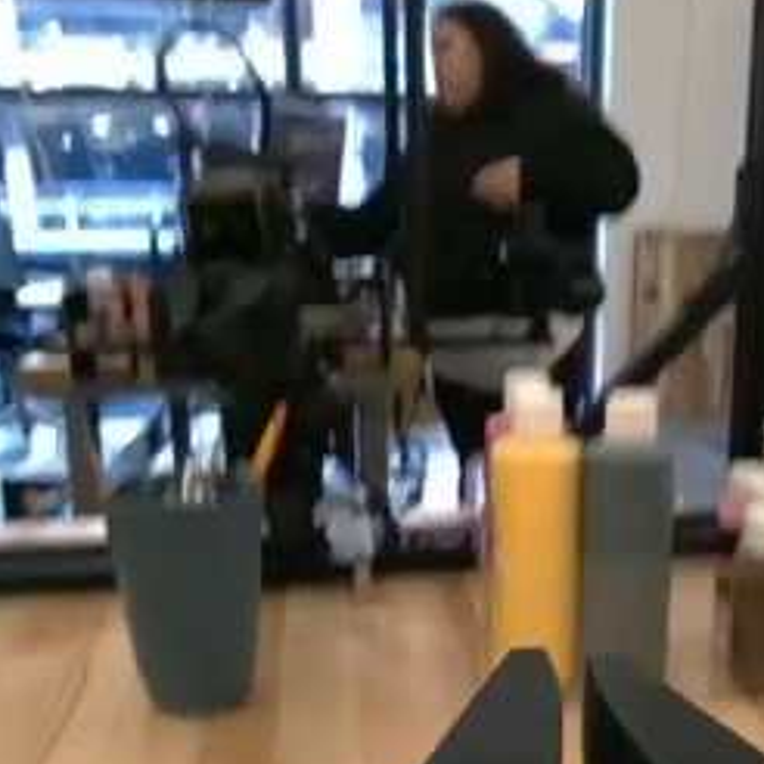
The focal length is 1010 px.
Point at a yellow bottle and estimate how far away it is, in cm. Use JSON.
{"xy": [538, 541], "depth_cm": 54.0}
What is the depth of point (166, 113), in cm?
435.4
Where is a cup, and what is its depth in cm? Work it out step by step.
Pixel: (191, 591)
Edge pixels: (184, 480), (199, 715)
Apparent span = √((199 − 184)² + (715 − 480)²) = 235 px
Actual span ≈ 12.8 cm
Depth = focal length × actual span / apparent span = 1010 × 12.8 / 235 = 55.0 cm
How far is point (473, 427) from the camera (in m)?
2.281
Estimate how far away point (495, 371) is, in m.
2.183
